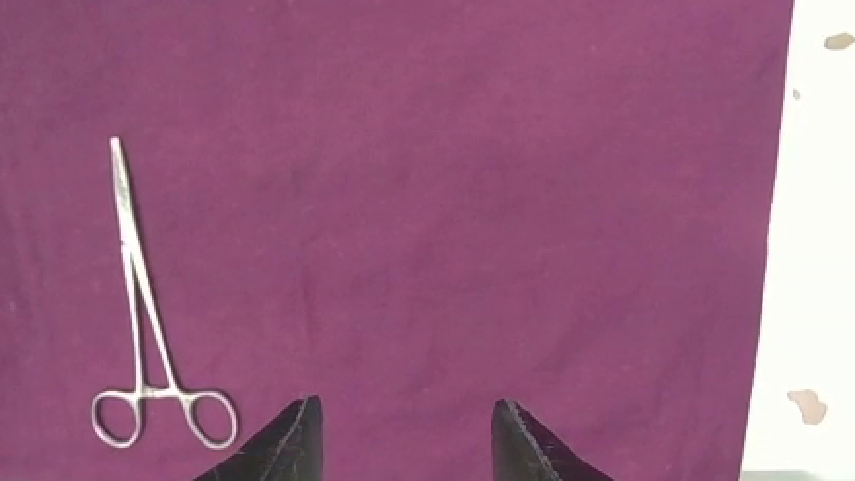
Operator: Distance from the jaw tips to the cloth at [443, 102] along the approach axis?
A: 43 mm
B: 324 mm
C: 166 mm
D: 85 mm
Robot: C
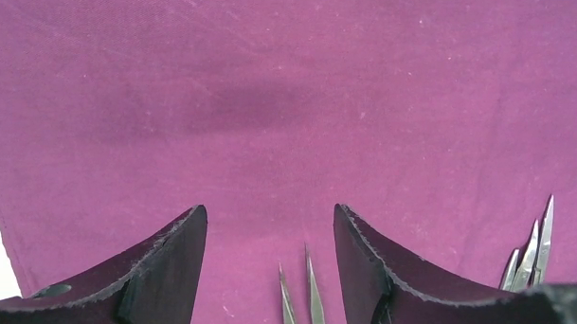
Operator: Distance from the jaw tips to the cloth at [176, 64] along the approach axis?
A: 153 mm
B: 275 mm
C: 85 mm
D: 495 mm
Robot: C
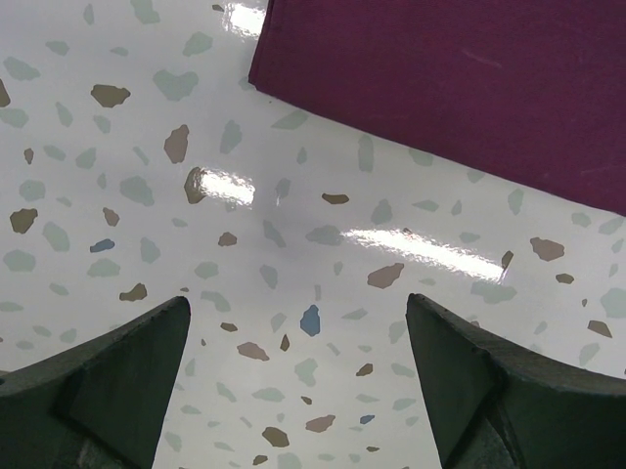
Operator: Distance from the jaw tips to the cloth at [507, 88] along the approach axis?
A: 42 mm
B: 90 mm
C: 19 mm
D: 9 mm
Robot: B
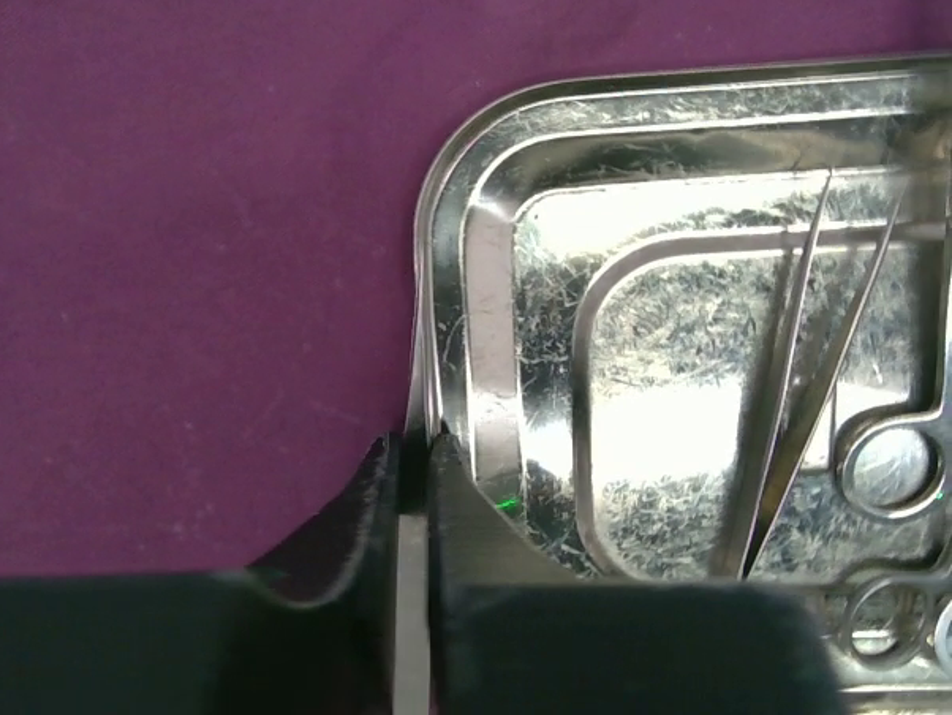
Operator: Distance from the jaw tips to the shiny rectangular steel tray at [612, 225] along the approach axis?
A: 54 mm
B: 34 mm
Robot: B
